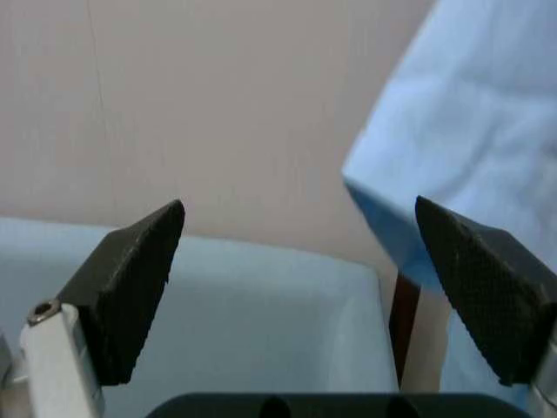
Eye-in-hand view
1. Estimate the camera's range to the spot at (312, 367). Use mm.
626
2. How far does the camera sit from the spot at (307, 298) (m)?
0.62
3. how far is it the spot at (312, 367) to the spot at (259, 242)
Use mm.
255
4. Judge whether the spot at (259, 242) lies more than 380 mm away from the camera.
yes
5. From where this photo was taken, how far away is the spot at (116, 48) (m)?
0.63
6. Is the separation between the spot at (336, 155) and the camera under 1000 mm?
yes
